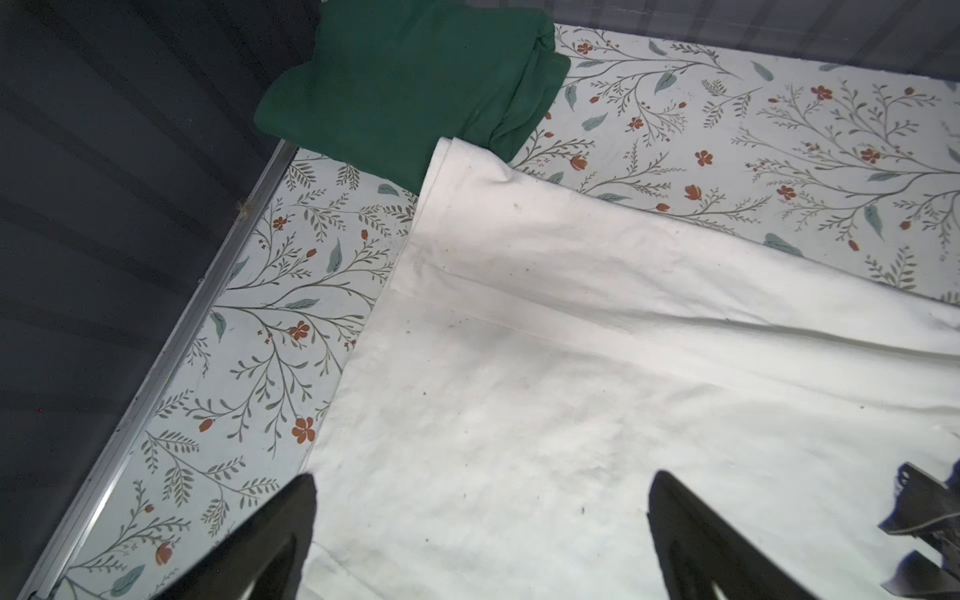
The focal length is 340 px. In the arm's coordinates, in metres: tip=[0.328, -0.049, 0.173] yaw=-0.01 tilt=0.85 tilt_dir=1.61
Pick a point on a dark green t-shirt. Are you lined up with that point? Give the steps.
Dark green t-shirt: at (405, 88)
Spot straight below the gripper: (490, 465)
Gap right in the picture ≈ -0.070 m
Gap up in the picture ≈ 0.295 m
Picture right, in the arm's axes = (cos(yaw), sin(yaw)) = (cos(-0.01), sin(-0.01)) = (1.000, -0.010)
Picture up, in the arm's axes = (-sin(yaw), cos(yaw)) = (0.010, 1.000)
Move = gap right * picture right + gap up * picture up = -0.070 * (1.000, -0.010) + 0.295 * (0.010, 1.000) = (-0.067, 0.296) m
Target = tip + move = (0.328, -0.049) + (-0.067, 0.296) = (0.261, 0.247) m
Distance to move = sqrt((-0.067)^2 + 0.296^2) = 0.303 m
Lined up (within 0.02 m)? 0.303 >= 0.02, so no
